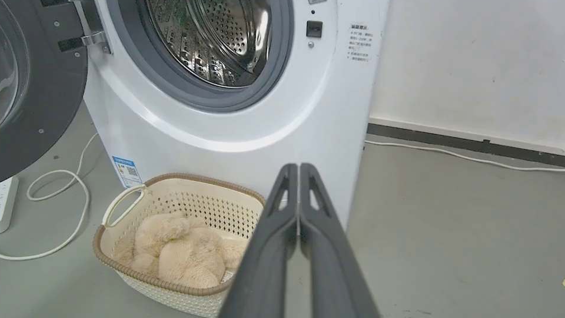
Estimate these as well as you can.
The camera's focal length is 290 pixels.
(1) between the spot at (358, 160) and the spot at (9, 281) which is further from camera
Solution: spot at (9, 281)
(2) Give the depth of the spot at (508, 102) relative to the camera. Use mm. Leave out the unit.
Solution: 845
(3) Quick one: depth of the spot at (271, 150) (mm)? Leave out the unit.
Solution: 543
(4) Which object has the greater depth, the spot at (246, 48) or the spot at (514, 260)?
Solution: spot at (246, 48)
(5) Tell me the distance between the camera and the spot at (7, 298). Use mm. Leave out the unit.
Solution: 597
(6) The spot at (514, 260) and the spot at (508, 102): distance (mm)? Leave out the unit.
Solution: 481
